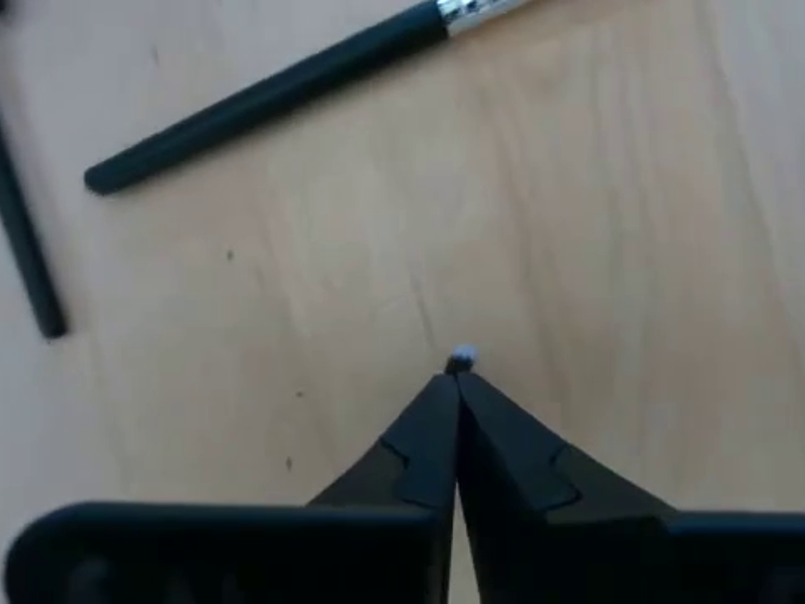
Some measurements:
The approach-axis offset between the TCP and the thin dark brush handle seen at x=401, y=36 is 1.4 cm.
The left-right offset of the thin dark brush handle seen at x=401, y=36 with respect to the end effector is 1.1 cm to the left.
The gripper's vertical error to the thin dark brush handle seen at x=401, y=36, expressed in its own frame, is 6.8 cm up.
